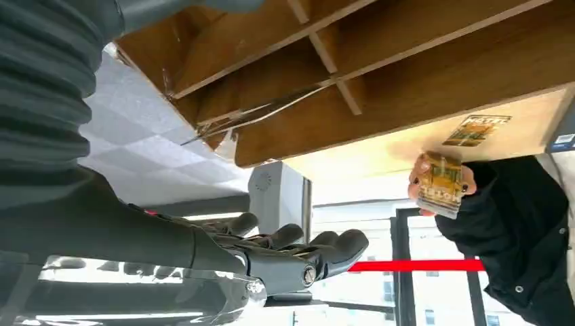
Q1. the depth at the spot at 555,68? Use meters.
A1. 0.111 m

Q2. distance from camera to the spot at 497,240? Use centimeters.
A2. 61.9 cm

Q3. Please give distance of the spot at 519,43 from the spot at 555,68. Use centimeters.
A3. 1.9 cm

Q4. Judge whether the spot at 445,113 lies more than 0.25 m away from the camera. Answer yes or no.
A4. No

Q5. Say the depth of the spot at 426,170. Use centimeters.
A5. 45.3 cm

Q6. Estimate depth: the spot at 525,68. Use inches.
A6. 4.6 in

